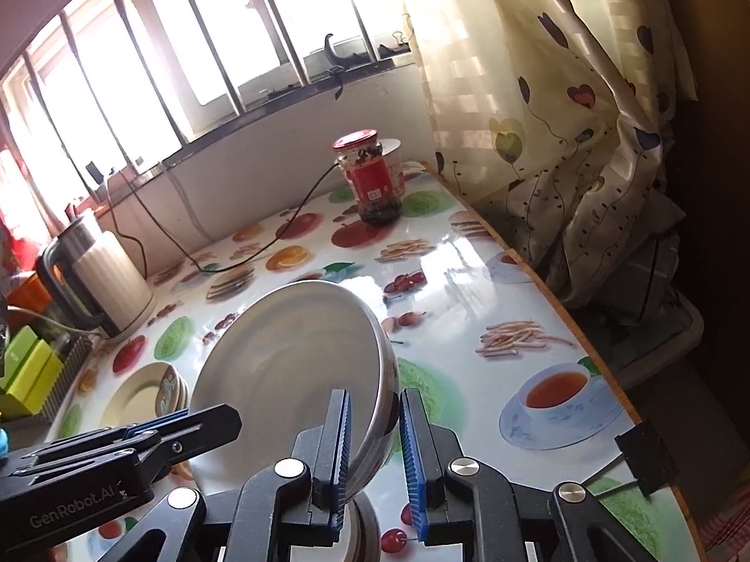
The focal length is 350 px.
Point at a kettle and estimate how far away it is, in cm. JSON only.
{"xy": [86, 269], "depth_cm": 45.9}
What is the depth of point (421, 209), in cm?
50.8
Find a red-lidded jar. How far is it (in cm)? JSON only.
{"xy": [359, 150], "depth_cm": 43.8}
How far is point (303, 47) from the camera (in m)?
0.585
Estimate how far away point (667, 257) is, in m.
0.497
